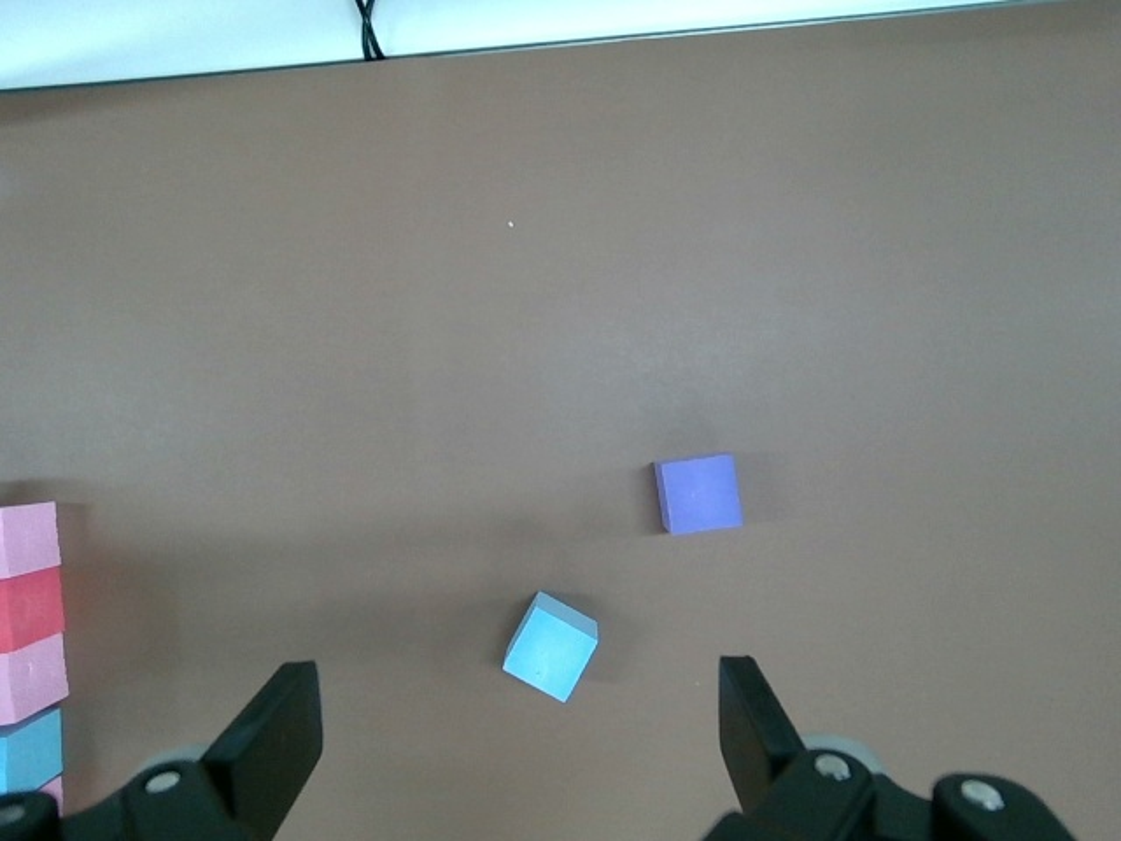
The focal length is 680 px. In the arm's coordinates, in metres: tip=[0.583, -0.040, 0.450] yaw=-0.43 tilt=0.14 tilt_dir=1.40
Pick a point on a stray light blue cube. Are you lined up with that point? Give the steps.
Stray light blue cube: pixel (554, 643)
Going straight down, the gripper lands at: (567, 499)
Offset right in the picture: about -0.011 m
Offset up in the picture: about -0.114 m
Picture right, in the arm's axes = (cos(yaw), sin(yaw)) = (cos(-0.43), sin(-0.43)) = (0.909, -0.417)
Picture up, in the arm's axes = (-sin(yaw), cos(yaw)) = (0.417, 0.909)
Move = offset right * picture right + offset up * picture up = -0.011 * (0.909, -0.417) + (-0.114) * (0.417, 0.909) = (-0.058, -0.099) m
New position = tip + move = (0.583, -0.040) + (-0.058, -0.099) = (0.525, -0.139) m
Distance to move = sqrt((-0.058)^2 + (-0.099)^2) = 0.115 m
Lined up (within 0.02 m)? 0.115 >= 0.02, so no
